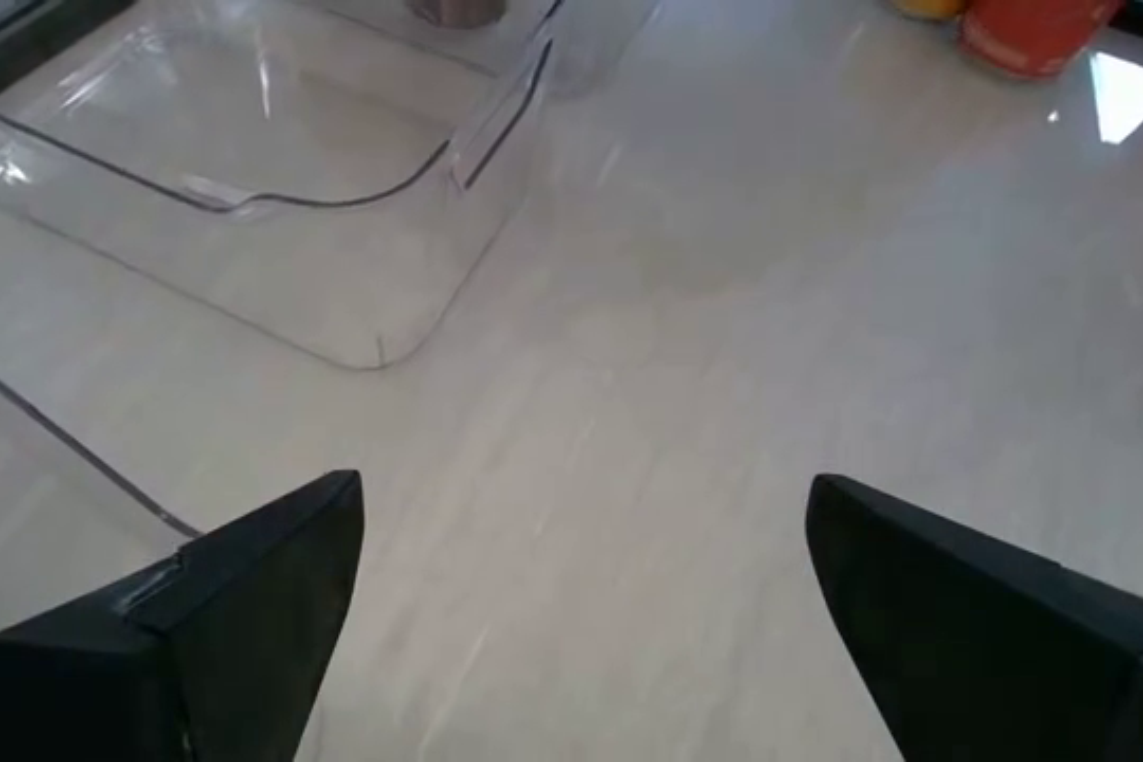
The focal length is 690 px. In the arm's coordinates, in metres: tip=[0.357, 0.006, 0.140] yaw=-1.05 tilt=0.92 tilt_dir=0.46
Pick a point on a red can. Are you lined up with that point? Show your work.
Red can: at (1029, 34)
Going straight down, the gripper lands at: (500, 674)
Offset right in the picture: about 0.294 m
Offset up in the picture: about 0.328 m
Picture right, in the arm's axes = (cos(yaw), sin(yaw)) = (cos(-1.05), sin(-1.05)) = (0.498, -0.867)
Picture up, in the arm's axes = (-sin(yaw), cos(yaw)) = (0.867, 0.498)
Move = offset right * picture right + offset up * picture up = 0.294 * (0.498, -0.867) + 0.328 * (0.867, 0.498) = (0.431, -0.092) m
New position = tip + move = (0.357, 0.006) + (0.431, -0.092) = (0.788, -0.086) m
Length of the move = sqrt(0.431^2 + (-0.092)^2) = 0.441 m
Lined up (within 0.02 m)? 0.441 >= 0.02, so no
